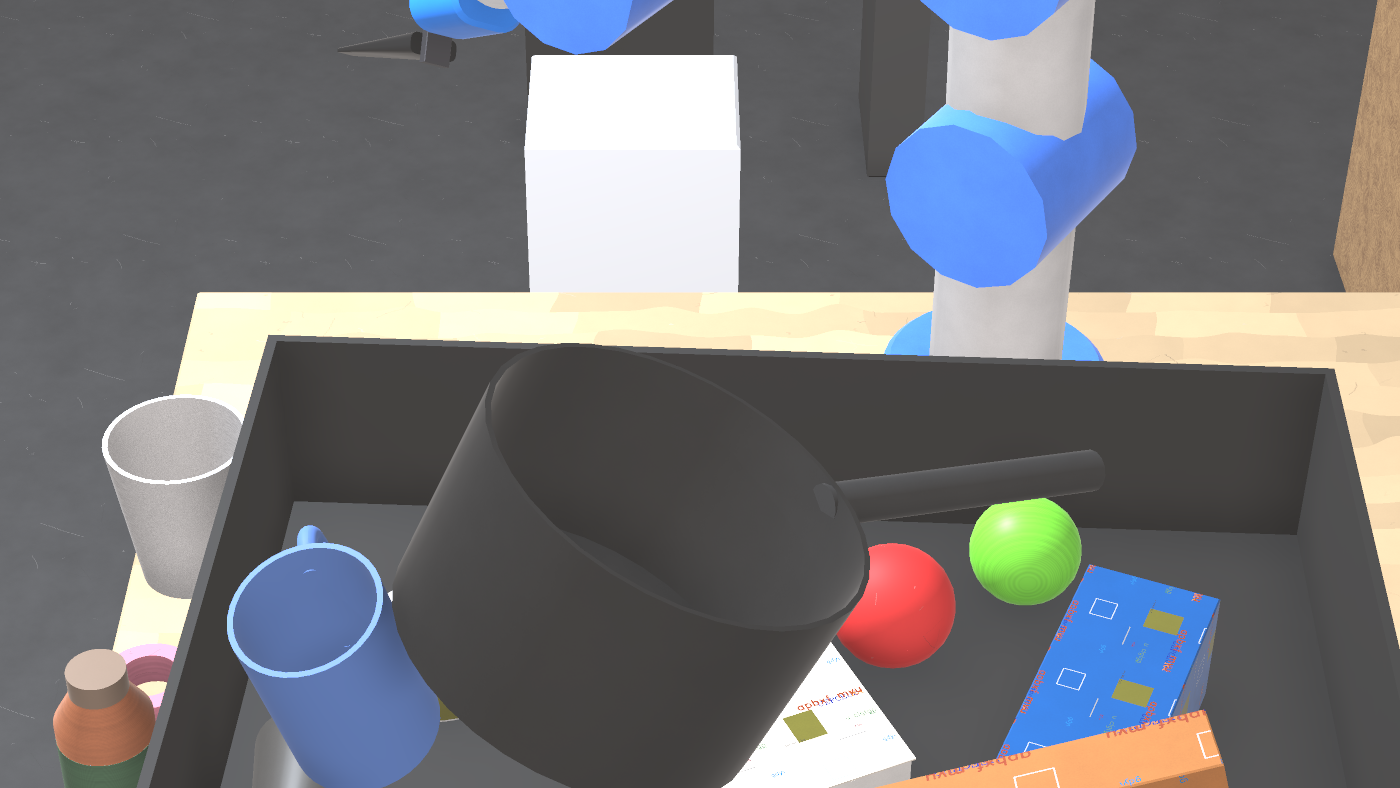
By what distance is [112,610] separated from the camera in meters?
2.683

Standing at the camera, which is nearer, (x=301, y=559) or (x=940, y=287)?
(x=301, y=559)

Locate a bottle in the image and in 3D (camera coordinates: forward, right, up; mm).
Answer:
[102, 723], at (1356, -295, -163)

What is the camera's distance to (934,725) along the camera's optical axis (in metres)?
1.474

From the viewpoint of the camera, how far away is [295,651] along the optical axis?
4.439 feet

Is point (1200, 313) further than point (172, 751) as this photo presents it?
Yes

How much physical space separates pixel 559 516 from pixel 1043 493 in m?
0.249

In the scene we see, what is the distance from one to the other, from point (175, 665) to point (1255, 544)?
24.99 inches

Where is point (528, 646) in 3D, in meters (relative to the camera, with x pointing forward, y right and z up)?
(1.223, -0.076, -0.112)

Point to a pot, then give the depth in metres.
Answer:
(670, 528), 1.402 metres

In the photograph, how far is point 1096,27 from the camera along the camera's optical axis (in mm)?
3609

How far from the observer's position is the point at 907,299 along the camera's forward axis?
1.796m

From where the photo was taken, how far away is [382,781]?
1.337 meters

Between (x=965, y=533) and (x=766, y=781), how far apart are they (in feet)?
0.867

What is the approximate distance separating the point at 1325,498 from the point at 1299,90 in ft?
6.742

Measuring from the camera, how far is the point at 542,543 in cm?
120.4

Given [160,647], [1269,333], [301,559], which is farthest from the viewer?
[1269,333]

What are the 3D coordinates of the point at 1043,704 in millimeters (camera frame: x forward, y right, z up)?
(1387, 174, -157)

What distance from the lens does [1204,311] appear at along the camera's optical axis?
5.862ft
